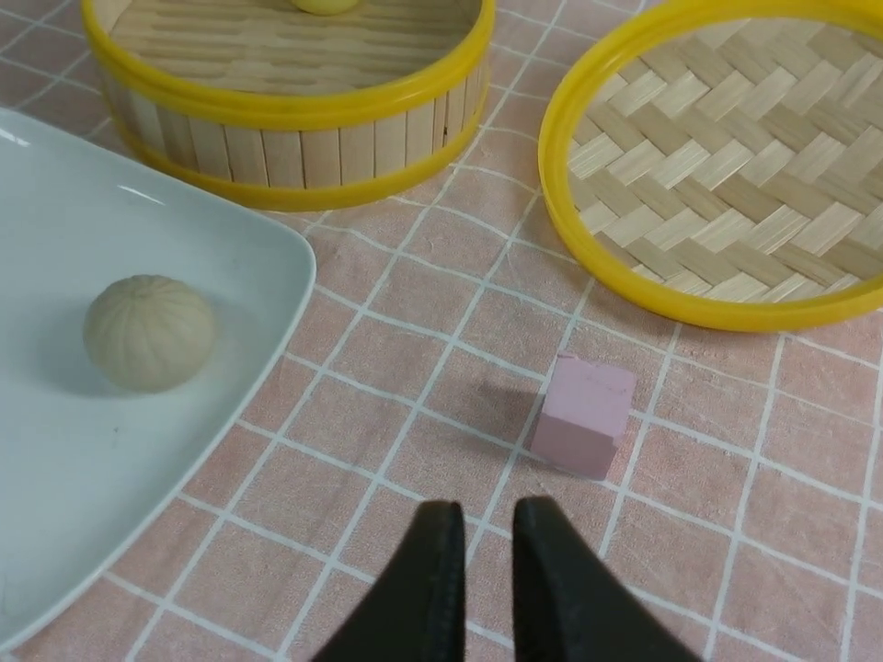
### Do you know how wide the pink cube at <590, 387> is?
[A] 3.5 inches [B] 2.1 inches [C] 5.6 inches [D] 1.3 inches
D

